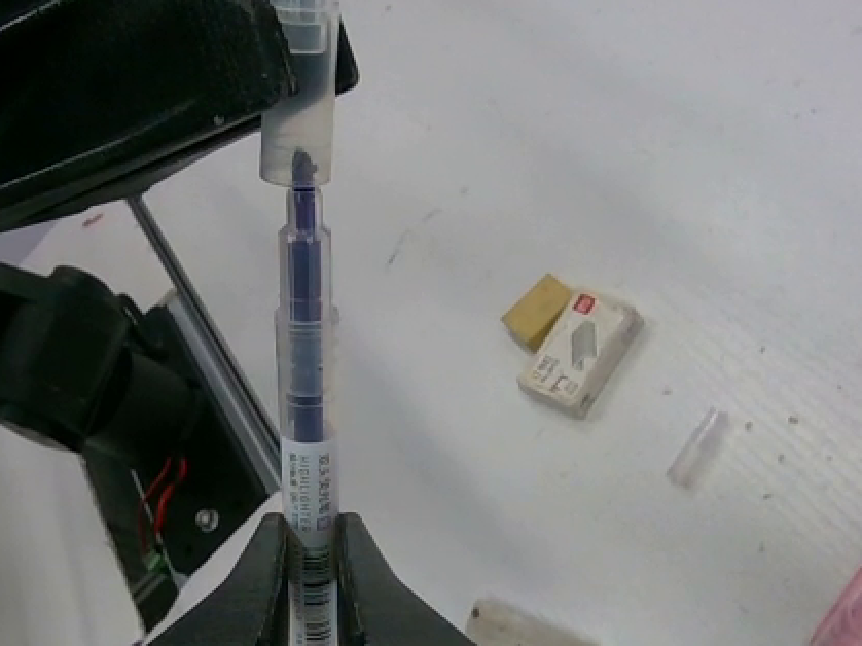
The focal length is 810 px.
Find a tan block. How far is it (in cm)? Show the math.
Position in the image: (540, 305)
Edges: (513, 338), (566, 286)
Size in pixels = sqrt((566 - 513)^2 + (338 - 286)^2) = 74 px
Real size: about 3.4 cm
Distance = focal length * real size / size in pixels = 810 * 3.4 / 74 = 37.2 cm
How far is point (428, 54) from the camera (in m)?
0.517
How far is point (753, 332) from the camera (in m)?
0.331
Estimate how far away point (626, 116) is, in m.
0.409
